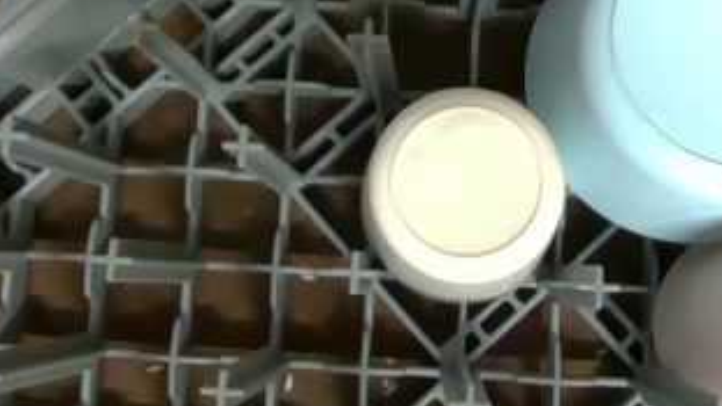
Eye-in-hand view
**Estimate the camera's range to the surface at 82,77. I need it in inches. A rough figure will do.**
The camera is 13 in from the surface at 82,77.

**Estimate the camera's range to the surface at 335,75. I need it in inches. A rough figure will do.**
The camera is 13 in from the surface at 335,75.

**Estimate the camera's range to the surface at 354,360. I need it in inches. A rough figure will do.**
The camera is 12 in from the surface at 354,360.

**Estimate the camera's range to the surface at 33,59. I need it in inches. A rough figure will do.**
The camera is 12 in from the surface at 33,59.

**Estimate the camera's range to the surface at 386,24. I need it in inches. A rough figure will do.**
The camera is 13 in from the surface at 386,24.

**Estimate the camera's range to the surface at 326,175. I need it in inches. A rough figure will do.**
The camera is 13 in from the surface at 326,175.

